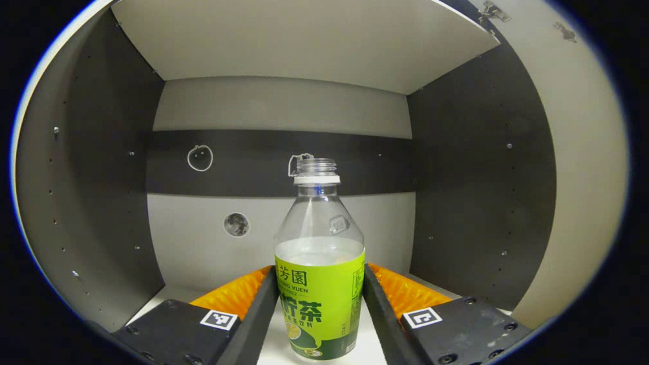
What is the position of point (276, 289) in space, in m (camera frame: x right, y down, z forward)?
(-0.034, 0.090, 0.131)

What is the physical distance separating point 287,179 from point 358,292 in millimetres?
229

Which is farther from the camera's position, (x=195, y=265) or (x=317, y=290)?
(x=195, y=265)

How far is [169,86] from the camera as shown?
264 millimetres

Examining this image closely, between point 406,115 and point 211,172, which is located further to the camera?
point 406,115

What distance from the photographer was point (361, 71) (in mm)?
306

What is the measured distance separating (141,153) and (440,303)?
409 mm

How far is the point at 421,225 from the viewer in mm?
370

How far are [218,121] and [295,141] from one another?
13.6 cm

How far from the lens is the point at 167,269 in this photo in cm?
26.0

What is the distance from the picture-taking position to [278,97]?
0.318 metres

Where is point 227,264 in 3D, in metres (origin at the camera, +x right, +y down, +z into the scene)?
(-0.156, 0.156, 0.290)

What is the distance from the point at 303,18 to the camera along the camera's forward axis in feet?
0.558

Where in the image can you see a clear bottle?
[319,238]

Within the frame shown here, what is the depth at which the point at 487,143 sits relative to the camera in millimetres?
220

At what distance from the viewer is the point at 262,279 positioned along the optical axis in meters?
0.126

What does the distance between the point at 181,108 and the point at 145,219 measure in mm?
225

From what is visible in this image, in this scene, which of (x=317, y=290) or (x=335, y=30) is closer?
(x=317, y=290)
